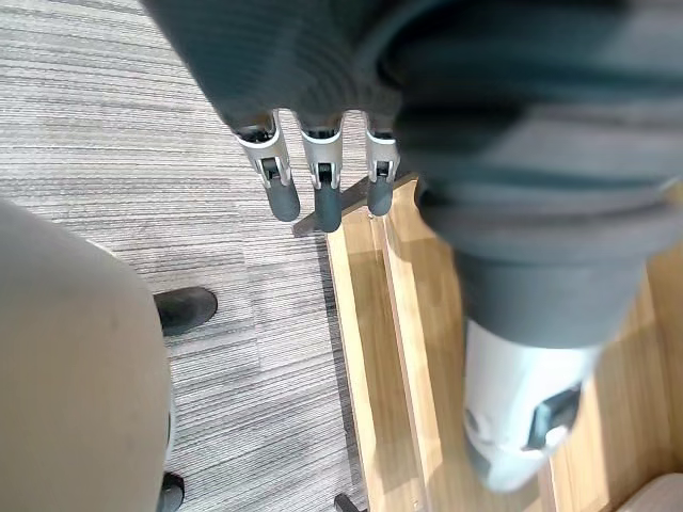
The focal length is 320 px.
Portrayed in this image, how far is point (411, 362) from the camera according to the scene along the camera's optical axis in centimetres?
38.3

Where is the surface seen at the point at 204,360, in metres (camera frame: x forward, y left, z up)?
(0.516, 0.234, -0.154)

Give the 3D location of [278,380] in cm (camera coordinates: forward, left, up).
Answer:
(56.9, 12.8, -20.6)

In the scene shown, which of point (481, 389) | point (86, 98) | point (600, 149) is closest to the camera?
point (600, 149)

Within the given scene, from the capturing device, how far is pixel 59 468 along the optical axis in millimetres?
101

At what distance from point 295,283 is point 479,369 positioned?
1.792 feet

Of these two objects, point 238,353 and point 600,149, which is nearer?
point 600,149

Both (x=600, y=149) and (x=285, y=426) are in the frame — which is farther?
(x=285, y=426)

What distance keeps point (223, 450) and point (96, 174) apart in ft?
1.53

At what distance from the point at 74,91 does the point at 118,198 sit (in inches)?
6.46

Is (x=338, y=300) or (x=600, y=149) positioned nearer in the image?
(x=600, y=149)

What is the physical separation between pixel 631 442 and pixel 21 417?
0.40m

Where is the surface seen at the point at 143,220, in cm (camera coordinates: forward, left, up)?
(49.2, 31.5, 6.7)

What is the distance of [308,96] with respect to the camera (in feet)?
0.23

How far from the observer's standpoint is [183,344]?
19.86 inches

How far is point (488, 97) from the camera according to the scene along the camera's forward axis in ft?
0.14

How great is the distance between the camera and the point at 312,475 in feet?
1.93

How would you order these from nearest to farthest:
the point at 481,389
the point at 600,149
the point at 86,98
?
the point at 600,149 → the point at 481,389 → the point at 86,98

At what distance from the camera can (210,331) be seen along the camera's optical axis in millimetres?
524

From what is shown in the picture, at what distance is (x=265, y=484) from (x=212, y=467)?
9.7cm

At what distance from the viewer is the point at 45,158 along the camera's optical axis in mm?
447

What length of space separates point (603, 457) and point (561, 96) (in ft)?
1.06

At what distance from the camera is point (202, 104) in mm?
541
